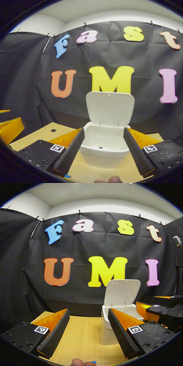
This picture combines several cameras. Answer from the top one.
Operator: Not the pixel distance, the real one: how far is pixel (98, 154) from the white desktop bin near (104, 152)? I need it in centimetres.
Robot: 2.7 cm
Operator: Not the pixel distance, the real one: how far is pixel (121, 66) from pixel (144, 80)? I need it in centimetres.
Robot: 20.9 cm
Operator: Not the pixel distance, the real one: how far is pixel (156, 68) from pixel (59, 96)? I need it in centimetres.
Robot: 88.4 cm
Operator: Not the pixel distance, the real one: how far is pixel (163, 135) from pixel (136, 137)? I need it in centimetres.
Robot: 74.6 cm
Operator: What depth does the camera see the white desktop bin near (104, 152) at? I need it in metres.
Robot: 0.183 m
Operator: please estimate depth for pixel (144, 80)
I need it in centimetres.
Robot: 48.3 cm
